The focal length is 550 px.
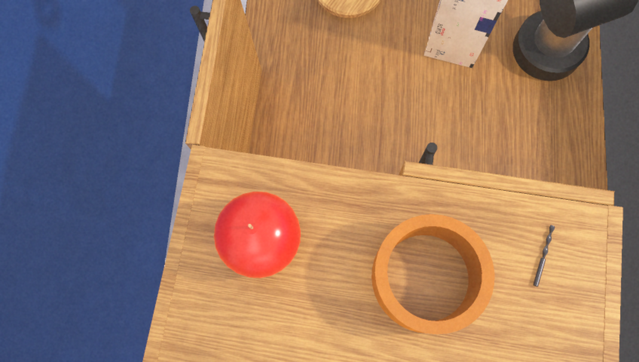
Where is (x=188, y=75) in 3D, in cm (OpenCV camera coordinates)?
(-39.0, -31.4, 164.4)

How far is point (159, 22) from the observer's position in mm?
1371

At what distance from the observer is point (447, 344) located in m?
0.48

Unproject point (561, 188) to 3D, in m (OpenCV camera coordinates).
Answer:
(0.222, 0.007, 0.508)

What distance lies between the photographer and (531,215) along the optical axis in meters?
0.50

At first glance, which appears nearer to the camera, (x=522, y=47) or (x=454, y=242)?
(x=454, y=242)

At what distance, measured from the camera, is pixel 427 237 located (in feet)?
1.64

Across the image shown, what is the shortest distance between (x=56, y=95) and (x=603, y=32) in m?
1.10

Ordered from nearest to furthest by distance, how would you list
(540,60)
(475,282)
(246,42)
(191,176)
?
(475,282)
(191,176)
(246,42)
(540,60)

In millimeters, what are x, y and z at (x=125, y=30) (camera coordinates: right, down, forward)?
(-414, -321, 1175)

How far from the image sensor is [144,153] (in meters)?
1.33

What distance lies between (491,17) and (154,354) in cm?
53.4

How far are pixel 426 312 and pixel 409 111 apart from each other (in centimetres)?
37.2

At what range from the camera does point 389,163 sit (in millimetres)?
768

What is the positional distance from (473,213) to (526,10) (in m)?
0.46

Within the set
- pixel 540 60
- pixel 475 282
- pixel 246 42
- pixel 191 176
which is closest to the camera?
pixel 475 282

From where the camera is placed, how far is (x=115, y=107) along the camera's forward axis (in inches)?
45.41

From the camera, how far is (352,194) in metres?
0.51

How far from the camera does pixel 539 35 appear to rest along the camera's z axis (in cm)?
75.2

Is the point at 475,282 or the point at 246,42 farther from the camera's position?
the point at 246,42

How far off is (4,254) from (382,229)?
60.7 centimetres

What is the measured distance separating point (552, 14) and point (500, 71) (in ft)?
0.42

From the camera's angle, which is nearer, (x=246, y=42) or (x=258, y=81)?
(x=246, y=42)
